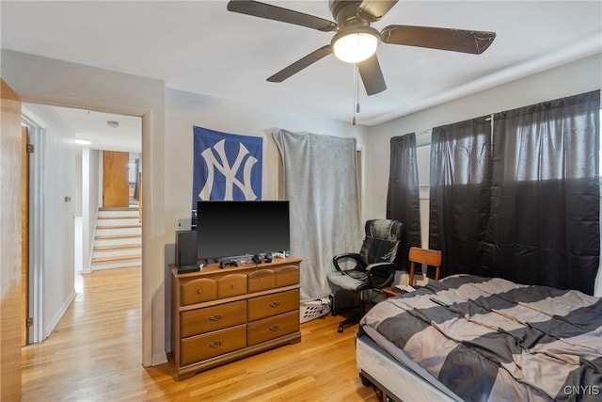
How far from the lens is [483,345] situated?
1414 millimetres

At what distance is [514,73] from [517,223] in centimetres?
129

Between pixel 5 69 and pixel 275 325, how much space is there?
2.85 meters

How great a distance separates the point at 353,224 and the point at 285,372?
6.59 feet

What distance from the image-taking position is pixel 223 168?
2.88 meters

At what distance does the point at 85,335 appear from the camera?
2.83 m

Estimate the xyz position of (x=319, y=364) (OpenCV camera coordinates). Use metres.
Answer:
(0.16, 1.41, 2.38)

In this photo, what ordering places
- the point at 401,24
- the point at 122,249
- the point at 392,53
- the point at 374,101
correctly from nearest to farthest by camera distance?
the point at 401,24 < the point at 392,53 < the point at 374,101 < the point at 122,249

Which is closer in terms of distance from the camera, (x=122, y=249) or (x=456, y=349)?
(x=456, y=349)

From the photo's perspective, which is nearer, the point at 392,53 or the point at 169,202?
the point at 392,53

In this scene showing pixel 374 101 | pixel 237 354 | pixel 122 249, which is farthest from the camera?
pixel 122 249

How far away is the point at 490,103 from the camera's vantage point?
2658 millimetres

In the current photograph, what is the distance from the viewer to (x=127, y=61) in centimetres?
211

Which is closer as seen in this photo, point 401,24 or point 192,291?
point 401,24

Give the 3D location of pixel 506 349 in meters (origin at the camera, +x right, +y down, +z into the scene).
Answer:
(1.03, 0.75, 1.38)

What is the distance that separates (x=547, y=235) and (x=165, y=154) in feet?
10.9

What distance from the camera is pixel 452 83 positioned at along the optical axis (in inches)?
102

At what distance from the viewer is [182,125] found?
267cm

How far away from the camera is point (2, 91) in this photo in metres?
1.62

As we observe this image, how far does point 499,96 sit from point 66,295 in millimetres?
5442

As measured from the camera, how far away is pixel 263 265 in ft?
8.55

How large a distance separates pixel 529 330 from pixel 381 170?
2.58 meters

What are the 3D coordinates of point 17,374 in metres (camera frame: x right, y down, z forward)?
(-1.88, 1.14, 1.82)
